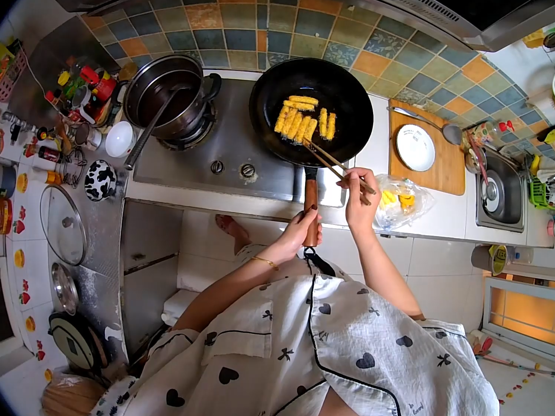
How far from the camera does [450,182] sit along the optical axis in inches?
27.27

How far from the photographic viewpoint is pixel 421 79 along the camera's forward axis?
1.776ft

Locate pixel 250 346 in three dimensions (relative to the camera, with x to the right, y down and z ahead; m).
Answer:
(-0.033, 0.154, 0.221)

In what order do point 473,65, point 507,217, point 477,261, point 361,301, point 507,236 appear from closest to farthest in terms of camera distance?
point 361,301, point 473,65, point 507,236, point 507,217, point 477,261

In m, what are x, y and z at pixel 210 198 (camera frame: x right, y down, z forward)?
(-0.200, -0.028, 0.660)

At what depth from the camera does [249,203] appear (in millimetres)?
660

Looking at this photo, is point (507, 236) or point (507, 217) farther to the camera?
point (507, 217)

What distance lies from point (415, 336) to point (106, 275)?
0.845 metres

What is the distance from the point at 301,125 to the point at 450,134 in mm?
629

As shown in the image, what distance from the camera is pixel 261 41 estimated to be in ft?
1.746

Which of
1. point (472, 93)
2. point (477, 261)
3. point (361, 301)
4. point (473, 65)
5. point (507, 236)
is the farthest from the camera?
point (477, 261)

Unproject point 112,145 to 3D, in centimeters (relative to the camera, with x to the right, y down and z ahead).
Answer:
(-55.7, -20.6, 59.7)

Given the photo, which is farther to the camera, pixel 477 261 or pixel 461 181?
pixel 477 261

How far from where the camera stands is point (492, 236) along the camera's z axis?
718 mm

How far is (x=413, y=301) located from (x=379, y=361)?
205 mm

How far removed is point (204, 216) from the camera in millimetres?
1692

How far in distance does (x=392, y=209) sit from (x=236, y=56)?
71.3 cm

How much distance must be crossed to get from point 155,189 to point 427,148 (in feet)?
3.066

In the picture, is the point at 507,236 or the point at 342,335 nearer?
the point at 342,335

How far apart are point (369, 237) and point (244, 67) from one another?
0.659m

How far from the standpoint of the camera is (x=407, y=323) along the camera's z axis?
25.0 centimetres

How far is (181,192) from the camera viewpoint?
660 mm

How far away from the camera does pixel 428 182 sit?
67.8cm
